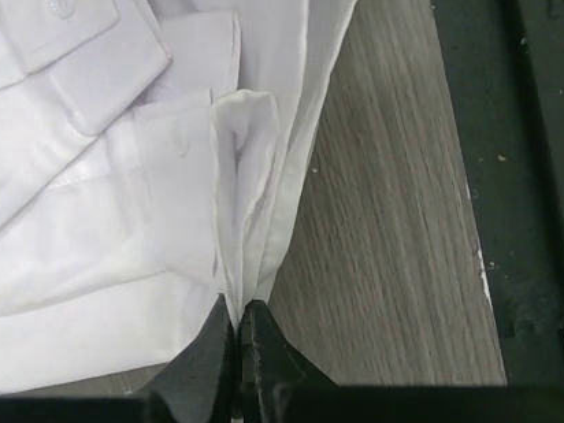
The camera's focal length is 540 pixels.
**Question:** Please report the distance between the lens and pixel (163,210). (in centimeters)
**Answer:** 22.7 cm.

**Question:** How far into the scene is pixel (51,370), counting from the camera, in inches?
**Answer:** 9.9 in.

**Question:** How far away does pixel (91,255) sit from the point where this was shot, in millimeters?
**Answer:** 239 mm.

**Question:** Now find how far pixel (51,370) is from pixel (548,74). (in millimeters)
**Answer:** 249 mm.

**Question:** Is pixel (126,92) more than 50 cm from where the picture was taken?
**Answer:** No.

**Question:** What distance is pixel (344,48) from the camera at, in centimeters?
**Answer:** 21.7 cm.

